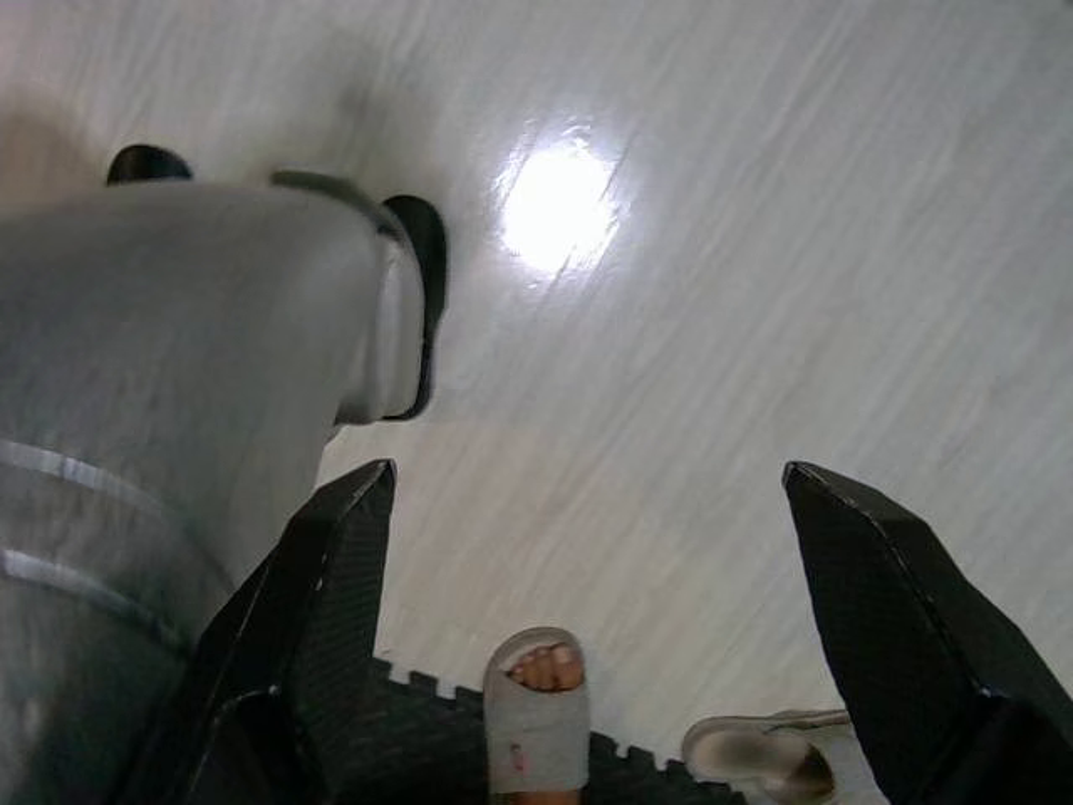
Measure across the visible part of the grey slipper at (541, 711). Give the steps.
True span: about 10.3 cm
Edges: (484, 716), (586, 708)
Span in the image = sqrt((586 - 484)^2 + (716 - 708)^2) = 102 px
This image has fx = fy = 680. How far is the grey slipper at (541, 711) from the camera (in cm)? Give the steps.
Depth = focal length * true span / span in the image = 680 * 10.3 / 102 = 68.7 cm
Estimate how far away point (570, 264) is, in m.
0.554
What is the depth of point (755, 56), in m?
0.516
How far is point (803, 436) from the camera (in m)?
0.608
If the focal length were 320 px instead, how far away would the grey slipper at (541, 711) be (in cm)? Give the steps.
Depth = focal length * true span / span in the image = 320 * 10.3 / 102 = 32.3 cm
